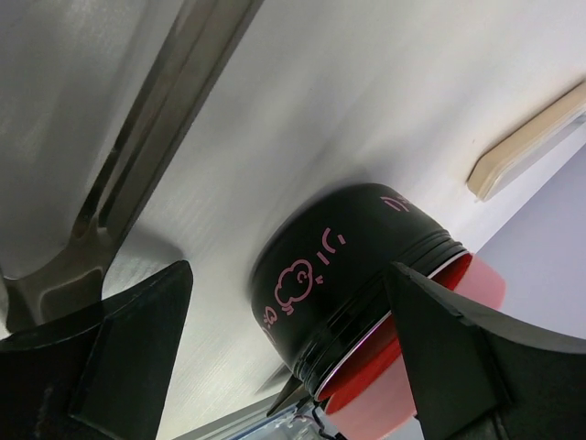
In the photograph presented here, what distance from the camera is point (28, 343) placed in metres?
0.065

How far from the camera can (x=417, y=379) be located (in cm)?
11.4

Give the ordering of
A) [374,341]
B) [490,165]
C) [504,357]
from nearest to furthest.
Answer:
[504,357] → [374,341] → [490,165]

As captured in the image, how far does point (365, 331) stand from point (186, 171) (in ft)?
0.332

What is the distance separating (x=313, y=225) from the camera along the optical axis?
0.604ft

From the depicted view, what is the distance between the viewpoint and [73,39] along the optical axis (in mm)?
76

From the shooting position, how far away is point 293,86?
4.97 inches

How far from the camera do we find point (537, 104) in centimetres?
32.9

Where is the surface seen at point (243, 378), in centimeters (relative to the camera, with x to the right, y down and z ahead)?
(-4.6, 13.8, 31.8)

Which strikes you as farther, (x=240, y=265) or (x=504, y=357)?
(x=240, y=265)

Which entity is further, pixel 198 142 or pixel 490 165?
pixel 490 165

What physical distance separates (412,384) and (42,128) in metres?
0.130

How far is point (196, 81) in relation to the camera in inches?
3.96

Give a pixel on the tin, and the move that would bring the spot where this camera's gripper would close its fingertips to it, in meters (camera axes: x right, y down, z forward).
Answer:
[526,141], offset (0.213, -0.094, 0.172)

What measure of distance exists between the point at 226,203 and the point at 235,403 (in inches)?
11.35

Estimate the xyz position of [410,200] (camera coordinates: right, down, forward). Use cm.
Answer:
(9.3, -1.8, 28.4)

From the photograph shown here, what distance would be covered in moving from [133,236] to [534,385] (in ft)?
0.392

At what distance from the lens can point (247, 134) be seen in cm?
12.8
